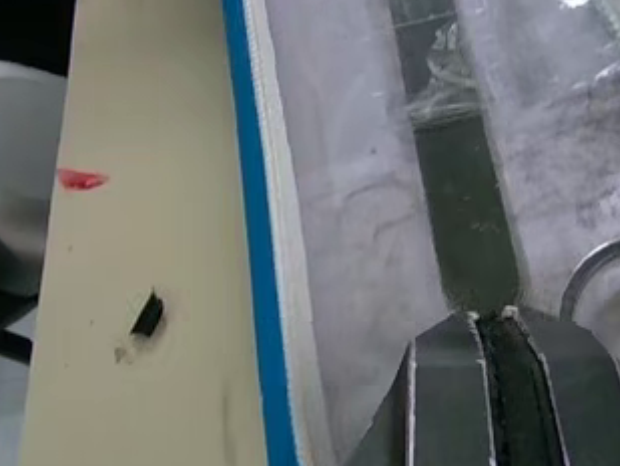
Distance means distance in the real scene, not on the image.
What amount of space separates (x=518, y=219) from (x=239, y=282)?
1.64 inches

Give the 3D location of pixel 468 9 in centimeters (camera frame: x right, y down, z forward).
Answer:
(2.6, -3.6, 12.7)

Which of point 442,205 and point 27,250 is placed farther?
point 27,250

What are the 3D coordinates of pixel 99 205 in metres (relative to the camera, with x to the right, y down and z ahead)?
(-0.034, -0.004, 0.133)

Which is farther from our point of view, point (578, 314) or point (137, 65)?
point (137, 65)

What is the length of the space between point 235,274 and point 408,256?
2.7cm

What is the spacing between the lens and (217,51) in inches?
5.60

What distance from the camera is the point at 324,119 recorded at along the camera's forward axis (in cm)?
12.4

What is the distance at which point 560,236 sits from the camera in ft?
0.338

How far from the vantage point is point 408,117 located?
0.119 m

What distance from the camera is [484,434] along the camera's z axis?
0.206ft

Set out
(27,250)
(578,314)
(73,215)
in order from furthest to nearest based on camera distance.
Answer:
(27,250) > (73,215) > (578,314)

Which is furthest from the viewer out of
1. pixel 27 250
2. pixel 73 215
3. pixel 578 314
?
pixel 27 250

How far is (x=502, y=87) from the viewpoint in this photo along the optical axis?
0.383 ft

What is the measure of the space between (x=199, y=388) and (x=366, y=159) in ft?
0.133

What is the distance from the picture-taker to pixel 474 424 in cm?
6.4

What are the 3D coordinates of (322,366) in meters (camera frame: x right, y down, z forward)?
(0.002, 0.018, 0.105)

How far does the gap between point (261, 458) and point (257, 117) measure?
0.053 meters

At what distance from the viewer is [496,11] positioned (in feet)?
0.410

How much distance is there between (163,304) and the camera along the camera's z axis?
0.121 metres

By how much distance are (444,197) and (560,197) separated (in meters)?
0.016

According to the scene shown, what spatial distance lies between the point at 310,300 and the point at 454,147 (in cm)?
3.0
